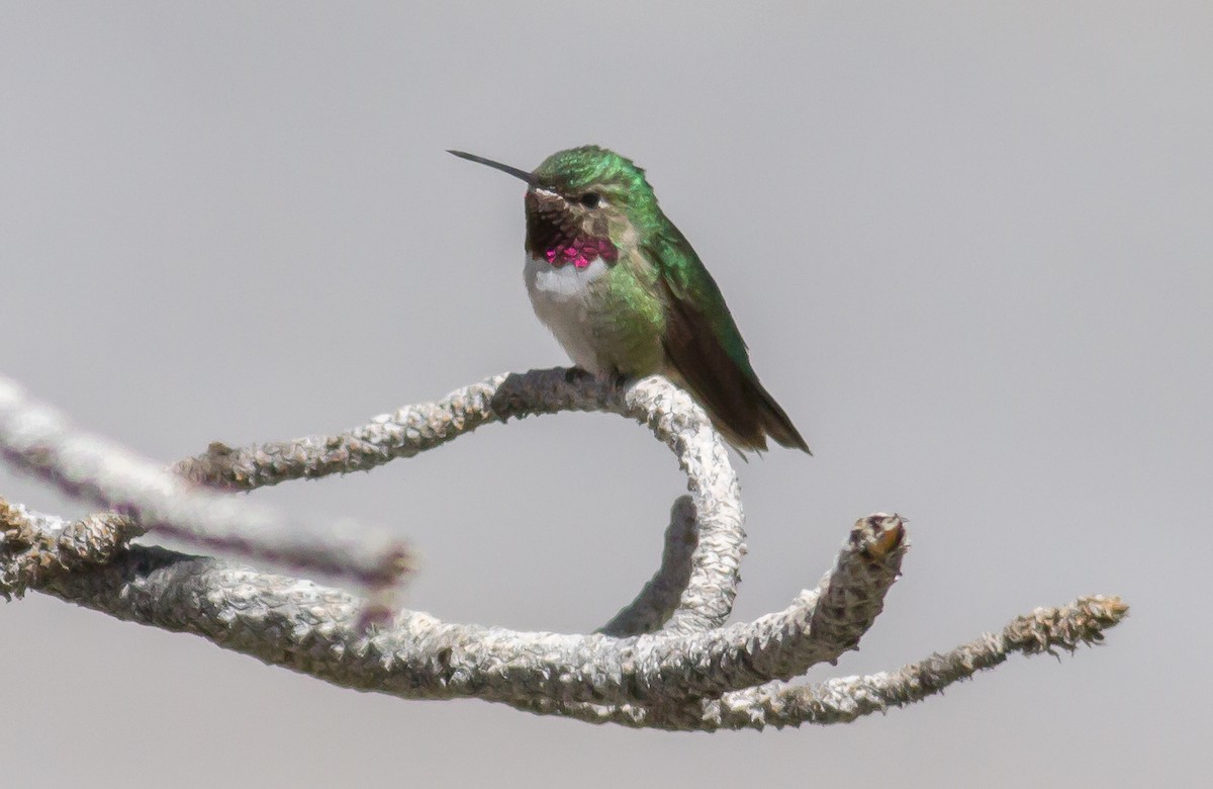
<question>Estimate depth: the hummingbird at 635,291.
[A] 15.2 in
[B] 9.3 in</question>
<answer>[A] 15.2 in</answer>
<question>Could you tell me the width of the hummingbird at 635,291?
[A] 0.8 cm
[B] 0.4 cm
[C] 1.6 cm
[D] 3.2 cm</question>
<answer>[D] 3.2 cm</answer>
